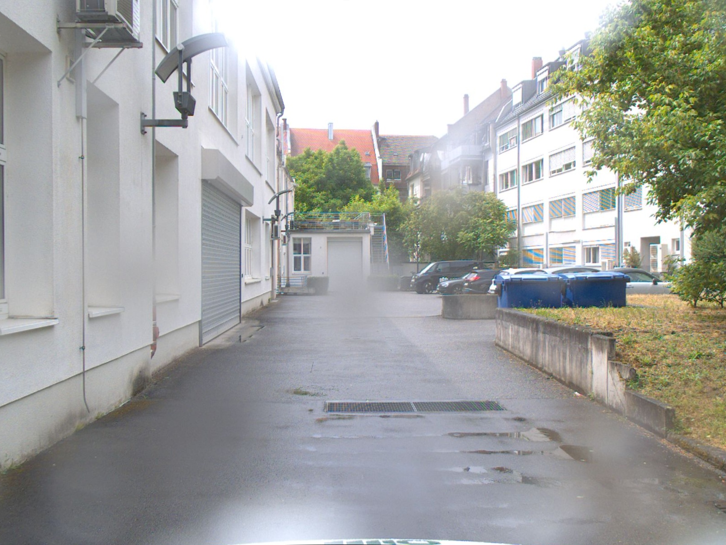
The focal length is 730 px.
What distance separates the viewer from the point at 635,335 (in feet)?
30.6

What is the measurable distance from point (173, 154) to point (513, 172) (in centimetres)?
4948

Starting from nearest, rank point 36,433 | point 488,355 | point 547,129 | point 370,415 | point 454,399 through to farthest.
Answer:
point 36,433, point 370,415, point 454,399, point 488,355, point 547,129

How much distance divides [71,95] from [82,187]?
853 millimetres

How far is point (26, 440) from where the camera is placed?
5750 millimetres

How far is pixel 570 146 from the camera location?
158ft

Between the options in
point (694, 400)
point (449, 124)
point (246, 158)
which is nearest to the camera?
point (694, 400)

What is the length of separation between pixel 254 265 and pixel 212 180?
12283mm

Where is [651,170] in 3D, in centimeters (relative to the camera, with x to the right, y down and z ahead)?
(439, -148, 1128)

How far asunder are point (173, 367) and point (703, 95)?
883cm

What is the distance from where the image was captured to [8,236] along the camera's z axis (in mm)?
5984

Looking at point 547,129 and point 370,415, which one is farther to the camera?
point 547,129

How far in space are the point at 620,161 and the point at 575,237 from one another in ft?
123

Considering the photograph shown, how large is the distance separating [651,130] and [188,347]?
329 inches

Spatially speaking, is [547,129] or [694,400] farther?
[547,129]

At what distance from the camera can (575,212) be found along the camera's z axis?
47531 millimetres

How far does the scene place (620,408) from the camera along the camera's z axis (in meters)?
8.28

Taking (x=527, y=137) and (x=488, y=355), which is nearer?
(x=488, y=355)

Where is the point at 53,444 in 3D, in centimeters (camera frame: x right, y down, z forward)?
(-268, 142, 627)

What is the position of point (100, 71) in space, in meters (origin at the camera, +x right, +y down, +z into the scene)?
(-2.78, -2.02, 7.68)

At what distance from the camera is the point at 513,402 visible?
9157 millimetres

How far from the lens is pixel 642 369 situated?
8.30 meters

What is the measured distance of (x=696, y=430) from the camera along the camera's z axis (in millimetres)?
6969
